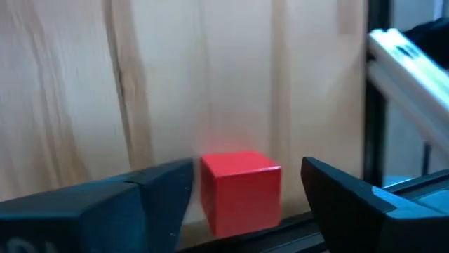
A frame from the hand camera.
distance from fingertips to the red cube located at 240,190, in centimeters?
2
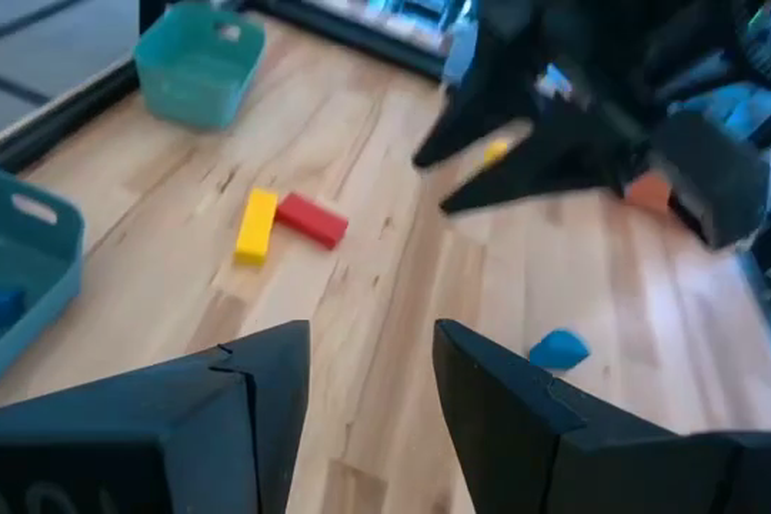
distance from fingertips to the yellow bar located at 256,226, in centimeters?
29
